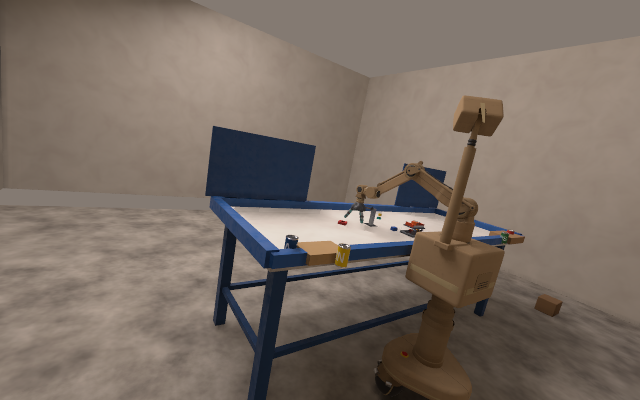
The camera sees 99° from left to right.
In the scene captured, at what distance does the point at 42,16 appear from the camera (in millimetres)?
3775

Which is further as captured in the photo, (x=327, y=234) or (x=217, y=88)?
(x=217, y=88)

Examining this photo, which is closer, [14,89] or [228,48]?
[14,89]

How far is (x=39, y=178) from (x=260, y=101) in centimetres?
378.4

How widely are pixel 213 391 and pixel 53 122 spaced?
4799mm

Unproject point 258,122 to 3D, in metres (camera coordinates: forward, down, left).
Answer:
(5.797, -1.629, 1.293)

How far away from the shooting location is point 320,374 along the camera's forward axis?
5.593 feet

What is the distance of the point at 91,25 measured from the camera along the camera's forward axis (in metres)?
4.06

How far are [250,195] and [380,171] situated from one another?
5.10m

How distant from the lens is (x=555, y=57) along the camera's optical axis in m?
4.03

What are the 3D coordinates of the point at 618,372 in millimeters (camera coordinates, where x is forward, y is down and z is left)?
(2291, 1433, -2479)

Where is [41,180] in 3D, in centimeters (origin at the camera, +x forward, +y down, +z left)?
(416.9, -29.5, 420.9)

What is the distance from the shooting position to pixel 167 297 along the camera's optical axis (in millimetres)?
2179

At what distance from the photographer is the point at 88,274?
2288mm

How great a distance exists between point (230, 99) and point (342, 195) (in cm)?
372.6

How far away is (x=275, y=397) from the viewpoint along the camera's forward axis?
149.5 cm

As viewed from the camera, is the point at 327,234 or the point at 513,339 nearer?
the point at 327,234

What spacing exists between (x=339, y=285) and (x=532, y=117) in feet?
13.01

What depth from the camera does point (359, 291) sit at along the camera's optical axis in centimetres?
285.8

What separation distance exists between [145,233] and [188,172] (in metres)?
2.21

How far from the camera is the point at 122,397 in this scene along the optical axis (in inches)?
52.98

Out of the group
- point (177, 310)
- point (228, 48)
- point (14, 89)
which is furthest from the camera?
point (228, 48)

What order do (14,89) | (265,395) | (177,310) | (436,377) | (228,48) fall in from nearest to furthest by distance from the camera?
(265,395)
(436,377)
(177,310)
(14,89)
(228,48)
